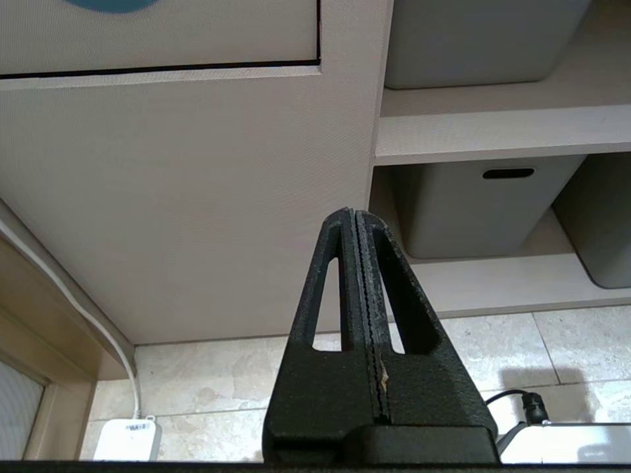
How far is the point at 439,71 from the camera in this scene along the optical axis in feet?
1.676

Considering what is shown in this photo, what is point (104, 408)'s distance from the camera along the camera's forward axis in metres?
0.730

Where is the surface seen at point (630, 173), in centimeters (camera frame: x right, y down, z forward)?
(50.3, -10.2, 68.4)

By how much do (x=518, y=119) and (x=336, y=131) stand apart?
23.6cm

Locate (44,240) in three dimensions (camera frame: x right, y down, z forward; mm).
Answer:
(-319, 5, 501)

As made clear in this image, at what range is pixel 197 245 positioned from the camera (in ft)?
1.768

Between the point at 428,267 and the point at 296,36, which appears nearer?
the point at 296,36

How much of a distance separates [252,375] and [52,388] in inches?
11.99

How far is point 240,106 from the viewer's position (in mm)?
386

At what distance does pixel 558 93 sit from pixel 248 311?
0.529 metres

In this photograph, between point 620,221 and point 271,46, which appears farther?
point 620,221

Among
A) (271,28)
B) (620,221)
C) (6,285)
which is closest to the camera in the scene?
(271,28)

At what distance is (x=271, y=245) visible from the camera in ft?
1.824

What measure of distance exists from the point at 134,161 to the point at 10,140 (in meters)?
0.106

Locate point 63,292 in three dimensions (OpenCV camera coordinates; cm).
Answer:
(-31.7, 7.1, 53.4)

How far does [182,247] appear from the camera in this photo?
538 millimetres

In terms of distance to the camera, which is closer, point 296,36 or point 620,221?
point 296,36

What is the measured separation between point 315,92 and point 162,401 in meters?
0.598

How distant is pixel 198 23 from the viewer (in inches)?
13.26

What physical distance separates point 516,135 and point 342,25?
26.1 centimetres

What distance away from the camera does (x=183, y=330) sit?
71.3 cm

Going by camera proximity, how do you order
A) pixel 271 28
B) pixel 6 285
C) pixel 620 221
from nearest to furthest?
pixel 271 28 < pixel 6 285 < pixel 620 221

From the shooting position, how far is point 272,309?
68.6cm
